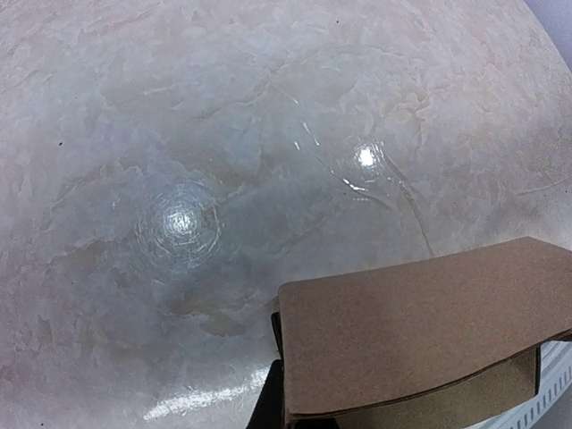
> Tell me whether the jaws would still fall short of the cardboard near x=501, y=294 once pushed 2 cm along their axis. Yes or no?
yes
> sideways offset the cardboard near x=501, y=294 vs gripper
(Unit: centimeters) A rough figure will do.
right 10
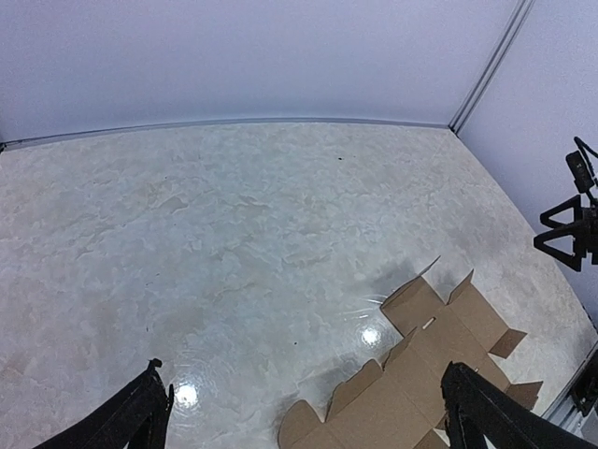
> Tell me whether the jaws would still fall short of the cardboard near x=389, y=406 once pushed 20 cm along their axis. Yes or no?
no
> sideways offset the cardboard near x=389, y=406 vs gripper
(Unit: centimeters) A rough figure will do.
right 11
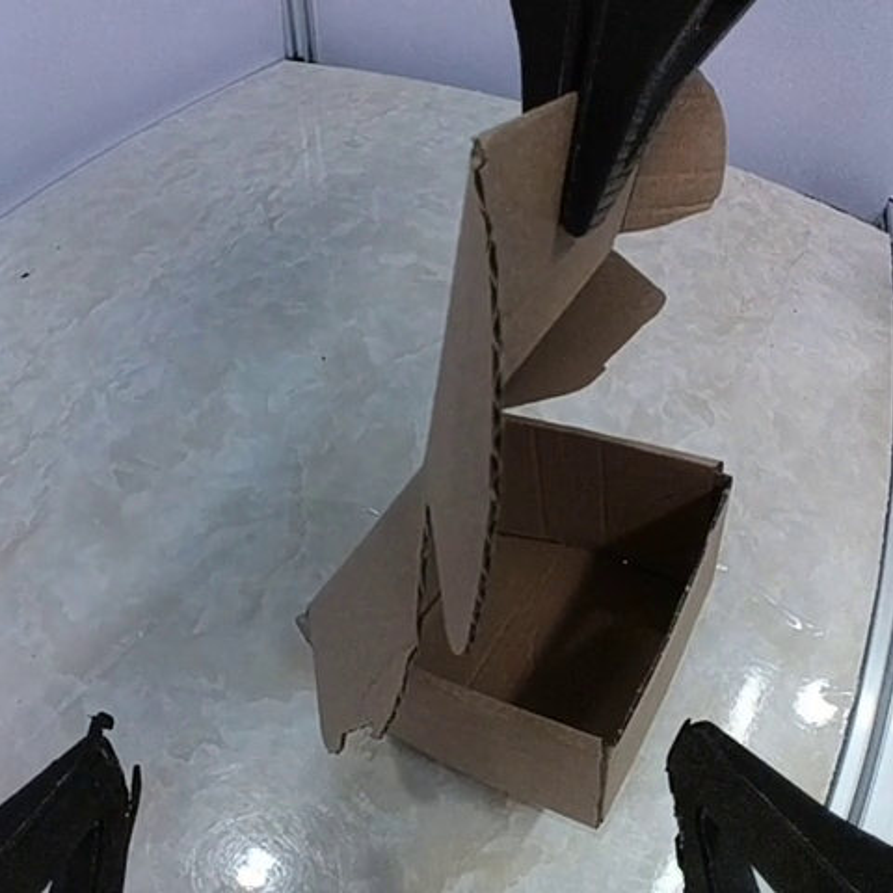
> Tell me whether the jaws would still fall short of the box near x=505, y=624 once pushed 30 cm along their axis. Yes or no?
no
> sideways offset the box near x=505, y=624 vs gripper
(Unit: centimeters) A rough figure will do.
right 5
